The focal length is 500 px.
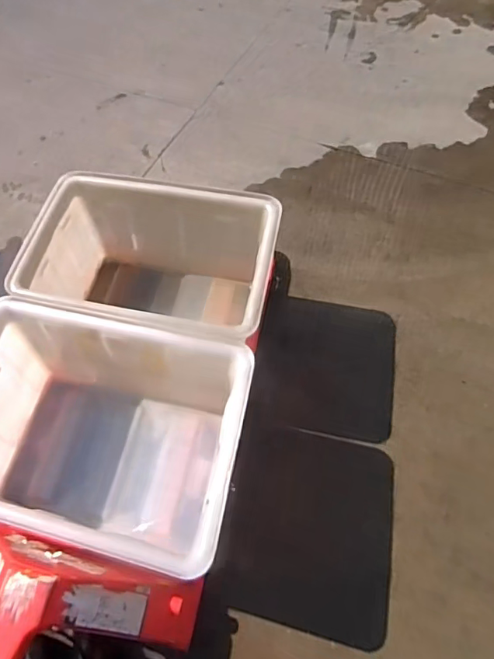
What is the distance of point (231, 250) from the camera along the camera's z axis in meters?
1.613

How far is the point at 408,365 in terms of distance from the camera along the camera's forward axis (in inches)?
70.85

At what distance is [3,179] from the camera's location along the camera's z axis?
6.947 feet

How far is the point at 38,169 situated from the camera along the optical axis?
7.147 feet

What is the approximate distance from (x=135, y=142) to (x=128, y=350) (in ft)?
4.556

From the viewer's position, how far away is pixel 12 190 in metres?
2.116

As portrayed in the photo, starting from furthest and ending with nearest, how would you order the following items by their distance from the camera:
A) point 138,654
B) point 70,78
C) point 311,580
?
point 70,78 > point 311,580 > point 138,654

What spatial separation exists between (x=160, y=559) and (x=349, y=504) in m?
0.718

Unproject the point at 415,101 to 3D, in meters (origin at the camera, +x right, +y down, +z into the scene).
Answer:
(0.796, -1.114, 2.438)

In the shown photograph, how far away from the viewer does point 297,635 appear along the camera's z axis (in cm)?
142.0

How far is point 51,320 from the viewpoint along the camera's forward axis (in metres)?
1.303

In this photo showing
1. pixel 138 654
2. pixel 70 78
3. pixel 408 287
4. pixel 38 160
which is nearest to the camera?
pixel 138 654

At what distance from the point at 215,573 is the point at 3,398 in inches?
30.28

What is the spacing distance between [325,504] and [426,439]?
1.298 feet

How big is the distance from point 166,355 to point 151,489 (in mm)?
416

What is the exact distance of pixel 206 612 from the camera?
137.8 cm

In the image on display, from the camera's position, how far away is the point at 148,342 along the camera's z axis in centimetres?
129.7

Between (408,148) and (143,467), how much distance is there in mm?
1811

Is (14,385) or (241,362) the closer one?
(241,362)

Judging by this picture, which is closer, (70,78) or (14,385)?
(14,385)

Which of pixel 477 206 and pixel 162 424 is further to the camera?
pixel 477 206

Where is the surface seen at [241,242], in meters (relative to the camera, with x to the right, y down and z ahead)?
(-0.025, -0.285, 1.575)

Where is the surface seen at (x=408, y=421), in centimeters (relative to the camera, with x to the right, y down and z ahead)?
(51.0, 28.5, 171.2)
